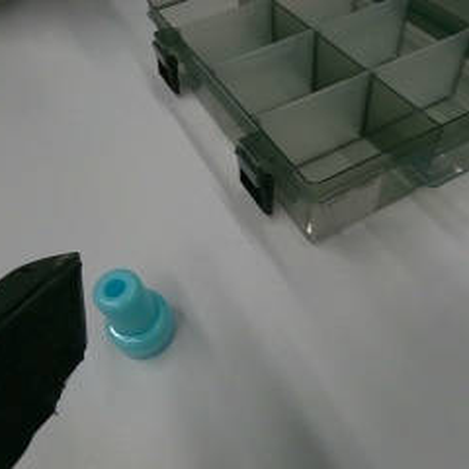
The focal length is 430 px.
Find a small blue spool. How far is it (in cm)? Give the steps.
Pixel: (133, 307)
Opposite edges: (110, 336), (154, 291)
Size in pixels = √((154 − 110)² + (336 − 291)²) = 63 px
Real size ≈ 2.3 cm
Distance from the camera = focal length × real size ÷ size in pixels = 430 × 2.3 ÷ 63 = 15.7 cm
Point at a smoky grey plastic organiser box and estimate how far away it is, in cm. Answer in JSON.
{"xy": [370, 94], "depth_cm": 21.0}
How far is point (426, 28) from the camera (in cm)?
24.5
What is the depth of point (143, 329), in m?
0.16
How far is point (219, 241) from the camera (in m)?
0.21
